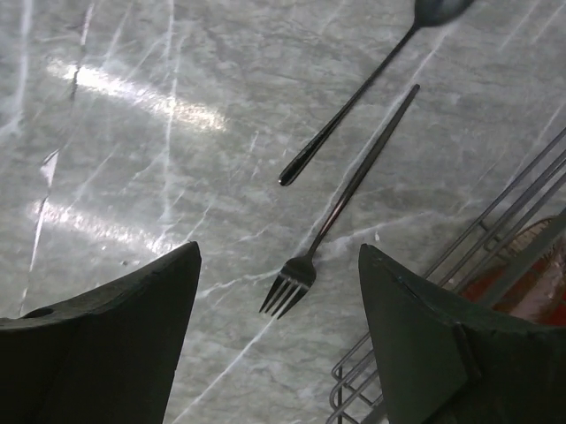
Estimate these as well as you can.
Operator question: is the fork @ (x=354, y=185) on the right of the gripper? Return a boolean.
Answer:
true
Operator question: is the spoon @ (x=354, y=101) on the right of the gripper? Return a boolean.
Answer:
true
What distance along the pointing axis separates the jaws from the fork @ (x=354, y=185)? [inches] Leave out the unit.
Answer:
4.3
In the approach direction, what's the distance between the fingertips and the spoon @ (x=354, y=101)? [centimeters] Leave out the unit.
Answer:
15.1
